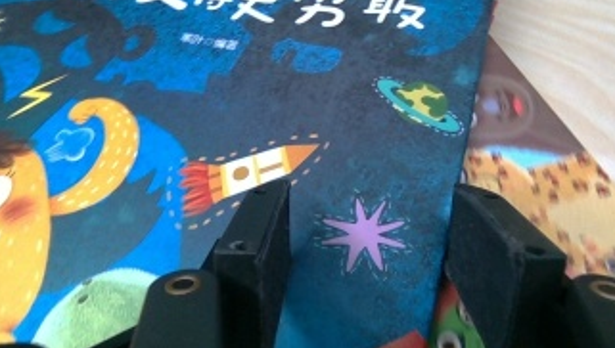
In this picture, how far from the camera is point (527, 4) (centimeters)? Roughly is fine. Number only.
19
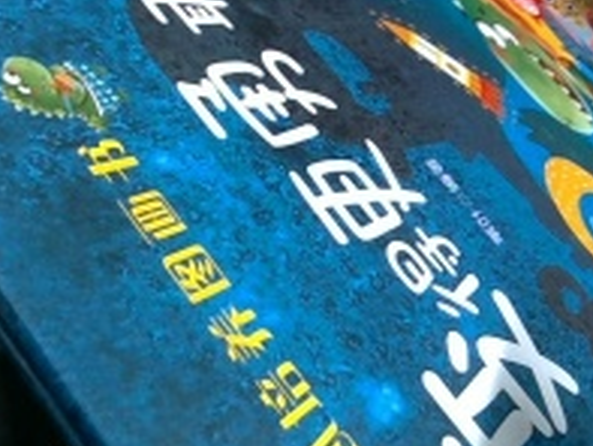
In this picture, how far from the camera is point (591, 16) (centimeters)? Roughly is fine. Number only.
32
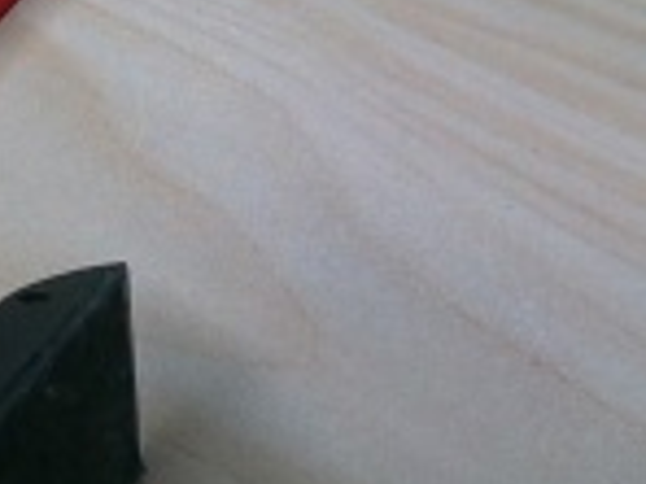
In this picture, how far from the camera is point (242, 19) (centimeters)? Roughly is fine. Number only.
14
